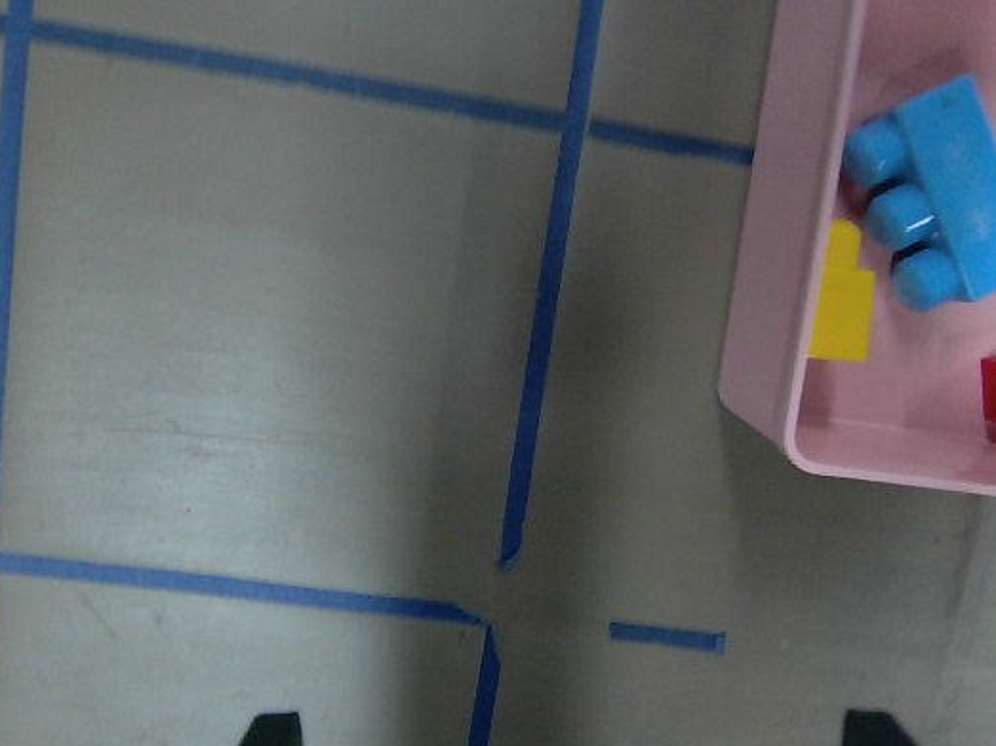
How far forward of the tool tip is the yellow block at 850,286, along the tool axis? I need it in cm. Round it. approximately 21 cm
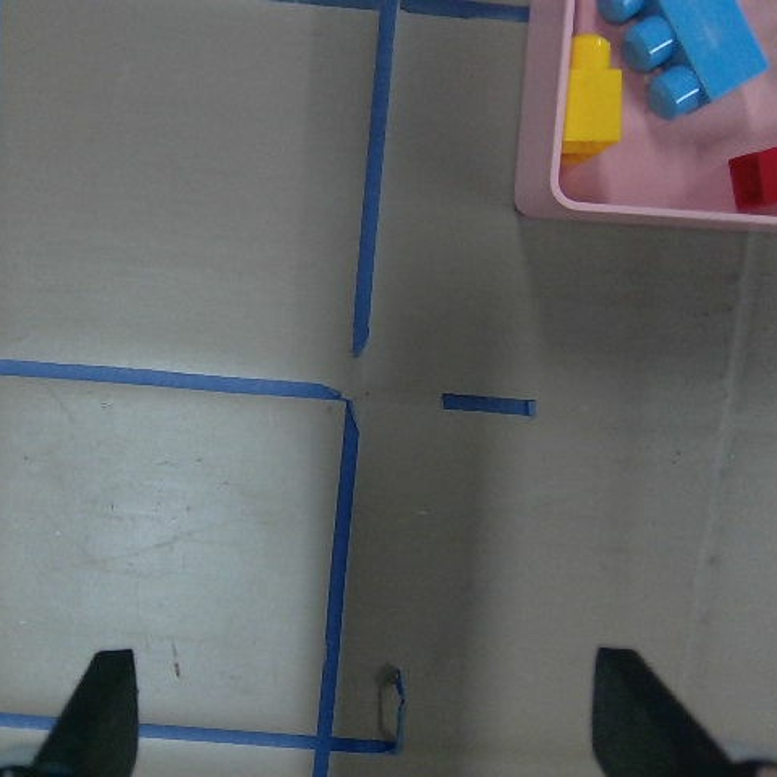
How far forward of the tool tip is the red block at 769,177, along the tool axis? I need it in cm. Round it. approximately 29 cm
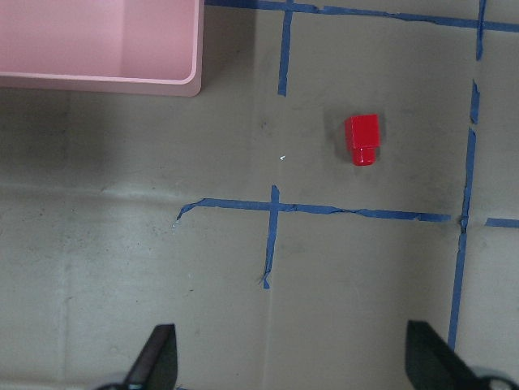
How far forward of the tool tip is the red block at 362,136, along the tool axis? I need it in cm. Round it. approximately 28 cm
